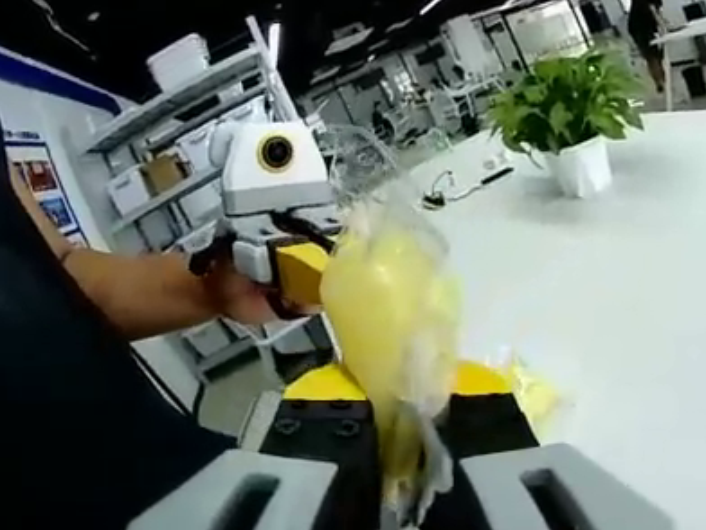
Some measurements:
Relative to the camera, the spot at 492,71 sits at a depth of 4742 mm.
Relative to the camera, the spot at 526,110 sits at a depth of 675 mm.
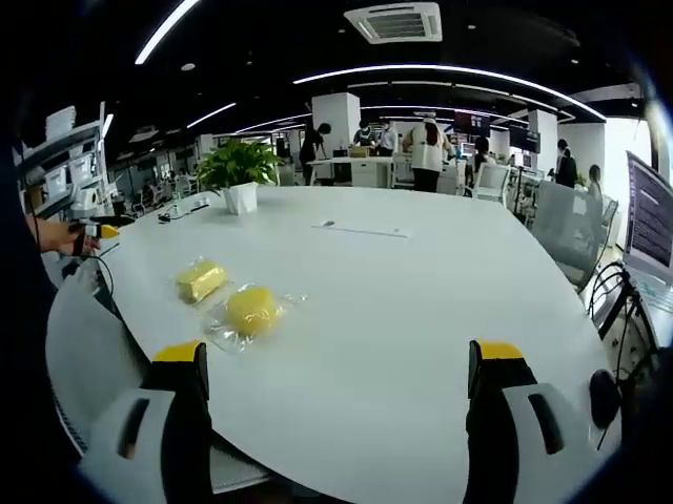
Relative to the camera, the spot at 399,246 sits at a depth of 545 mm.
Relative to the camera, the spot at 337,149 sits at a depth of 4927 mm.
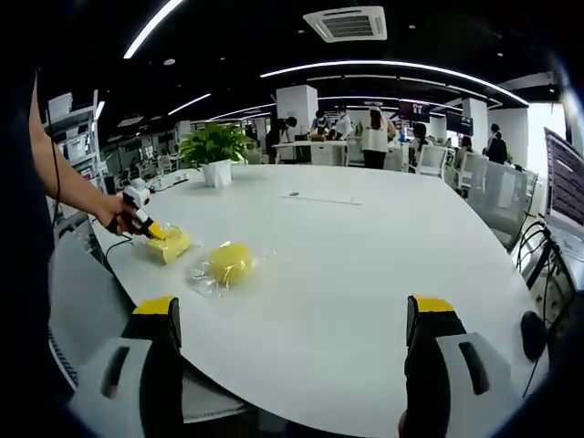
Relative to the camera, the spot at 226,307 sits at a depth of 253 mm.
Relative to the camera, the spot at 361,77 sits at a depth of 3803 mm.
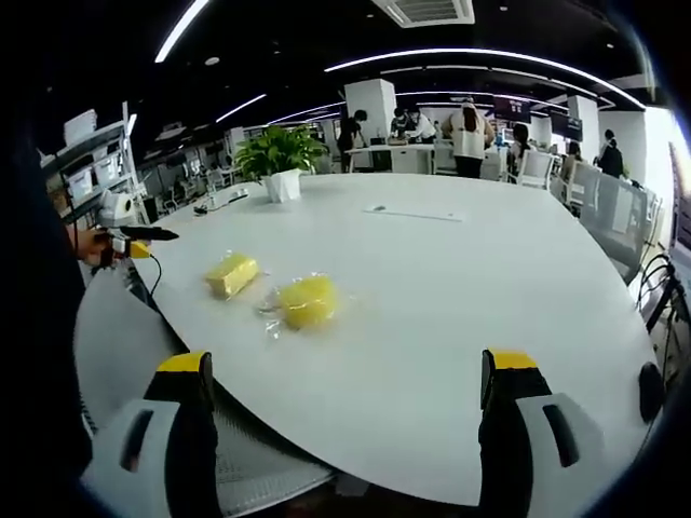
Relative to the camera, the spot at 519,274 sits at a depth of 323 mm.
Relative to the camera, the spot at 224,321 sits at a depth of 313 mm.
